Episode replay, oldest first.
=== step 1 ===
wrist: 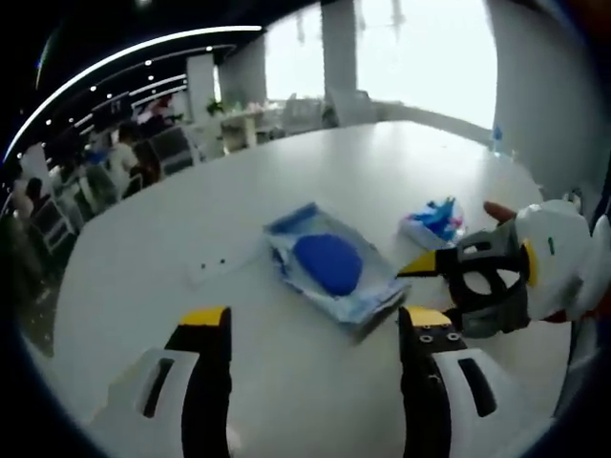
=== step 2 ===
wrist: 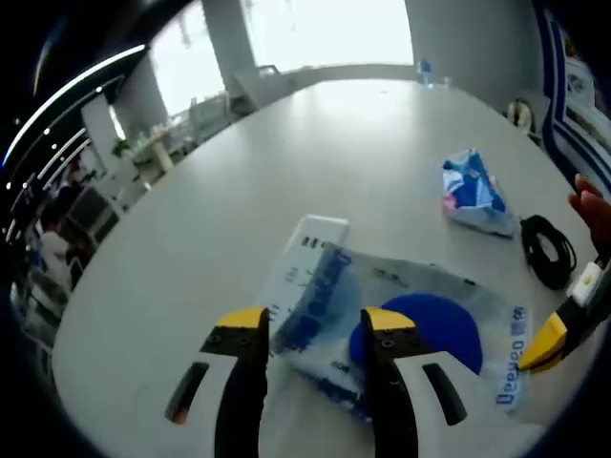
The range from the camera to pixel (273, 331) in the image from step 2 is 0.5 feet.
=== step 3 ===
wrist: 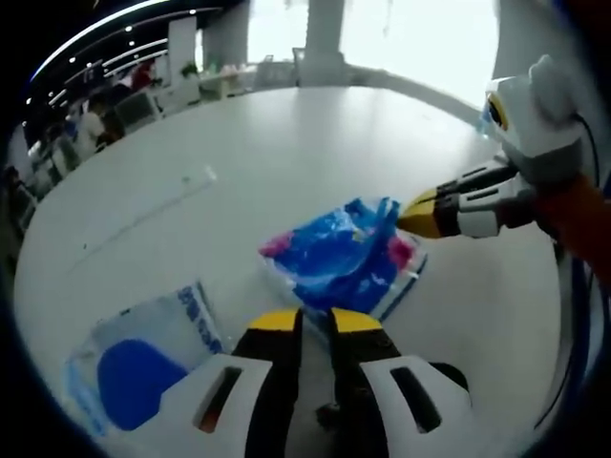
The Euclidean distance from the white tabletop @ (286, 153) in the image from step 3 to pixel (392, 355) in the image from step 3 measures 1.0 feet.
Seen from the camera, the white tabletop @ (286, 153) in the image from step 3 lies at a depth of 1.0 feet.
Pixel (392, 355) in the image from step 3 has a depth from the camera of 0.2 feet.
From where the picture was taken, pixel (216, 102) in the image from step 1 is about 8.4 feet away.
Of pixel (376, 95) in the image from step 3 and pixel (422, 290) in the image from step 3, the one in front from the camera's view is pixel (422, 290) in the image from step 3.
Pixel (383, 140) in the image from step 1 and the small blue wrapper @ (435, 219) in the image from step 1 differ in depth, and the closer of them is the small blue wrapper @ (435, 219) in the image from step 1.
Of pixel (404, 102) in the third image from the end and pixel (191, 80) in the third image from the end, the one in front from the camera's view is pixel (404, 102) in the third image from the end.
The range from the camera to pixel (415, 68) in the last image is 4.4 feet.
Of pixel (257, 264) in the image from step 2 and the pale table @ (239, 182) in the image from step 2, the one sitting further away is the pale table @ (239, 182) in the image from step 2.
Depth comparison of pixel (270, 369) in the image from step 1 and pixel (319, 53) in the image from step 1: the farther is pixel (319, 53) in the image from step 1.
